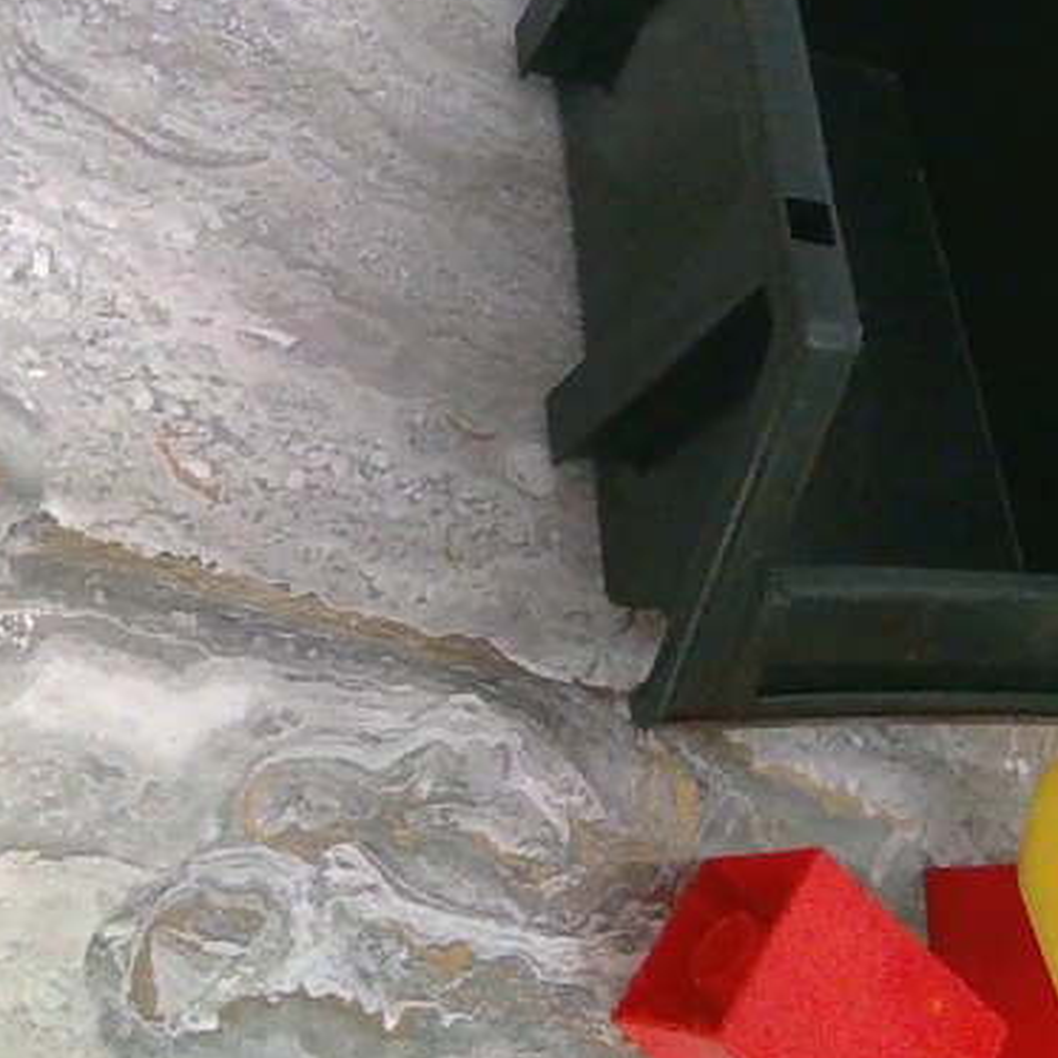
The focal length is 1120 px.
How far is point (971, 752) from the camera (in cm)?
21.7
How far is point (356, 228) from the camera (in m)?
0.217
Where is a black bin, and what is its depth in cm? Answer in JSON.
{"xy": [948, 396], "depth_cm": 24.9}
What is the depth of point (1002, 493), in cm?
24.0
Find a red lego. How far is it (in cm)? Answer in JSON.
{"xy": [777, 985], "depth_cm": 15.3}
